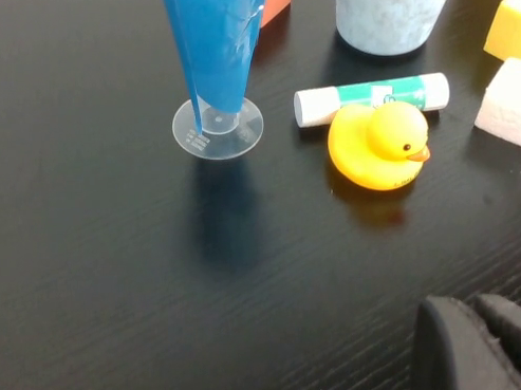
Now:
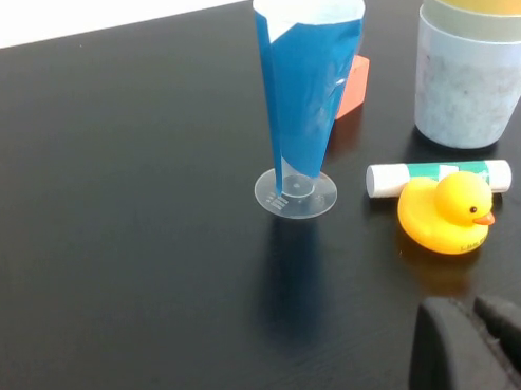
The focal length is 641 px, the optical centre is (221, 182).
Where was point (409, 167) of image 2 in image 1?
[339, 90]
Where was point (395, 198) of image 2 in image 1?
[326, 126]
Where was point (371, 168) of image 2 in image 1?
[298, 95]
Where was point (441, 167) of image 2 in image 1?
[373, 88]
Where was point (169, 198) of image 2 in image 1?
[78, 147]
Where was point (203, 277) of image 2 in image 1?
[121, 244]
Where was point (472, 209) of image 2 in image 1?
[406, 147]
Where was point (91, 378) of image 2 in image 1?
[5, 382]
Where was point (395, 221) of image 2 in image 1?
[327, 156]
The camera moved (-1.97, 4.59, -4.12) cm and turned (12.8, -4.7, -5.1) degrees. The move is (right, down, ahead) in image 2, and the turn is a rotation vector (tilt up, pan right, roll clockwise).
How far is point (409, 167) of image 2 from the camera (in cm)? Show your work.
In image 1: (339, 90)
Lens distortion: small
Corrected for the turn = (339, 90) rotated by (-12.8, 4.7, 5.1) degrees = (395, 247)
Parallax in y = 247 - 167 = 80 px
Pixels from centre = 247 - 182 = 65 px
Depth = (focal length · move down - pixels from centre · move ahead) / parallax = (641 · 4.59 - 65 · (-4.12)) / 80 = (2942.19 - (-267.8)) / 80 = 3209.99 / 80 = 40.1 cm
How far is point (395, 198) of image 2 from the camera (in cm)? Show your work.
In image 1: (326, 126)
Lens distortion: small
Corrected for the turn = (326, 126) rotated by (-12.8, 4.7, 5.1) degrees = (380, 282)
Parallax in y = 282 - 198 = 84 px
Pixels from centre = 282 - 182 = 100 px
Depth = (focal length · move down - pixels from centre · move ahead) / parallax = (641 · 4.59 - 100 · (-4.12)) / 84 = (2942.19 - (-412)) / 84 = 3354.19 / 84 = 39.9 cm
